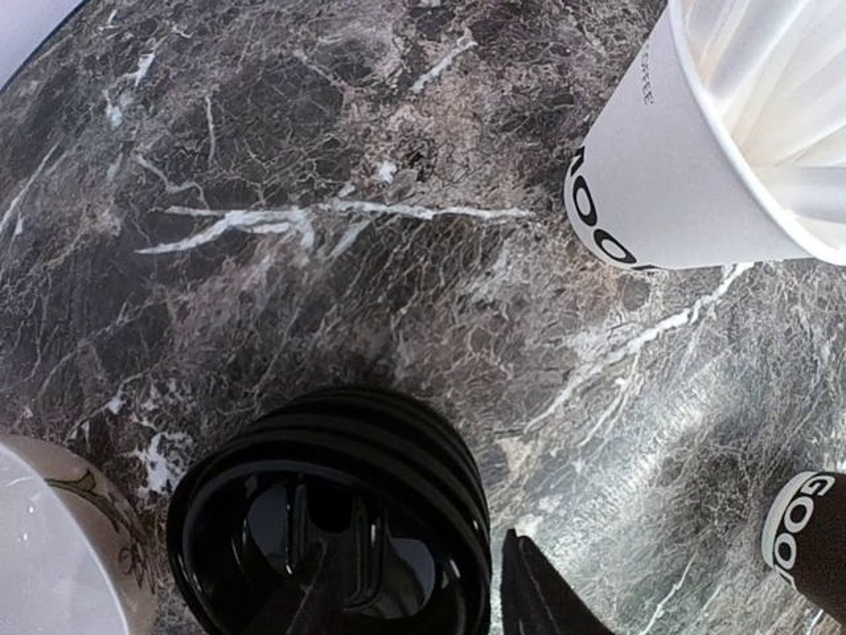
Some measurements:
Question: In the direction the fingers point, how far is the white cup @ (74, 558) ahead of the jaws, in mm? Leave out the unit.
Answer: 27

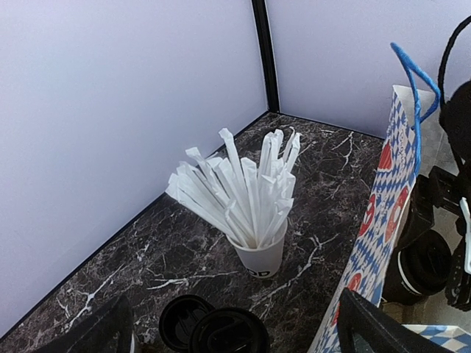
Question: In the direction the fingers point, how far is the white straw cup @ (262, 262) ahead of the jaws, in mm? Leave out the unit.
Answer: 206

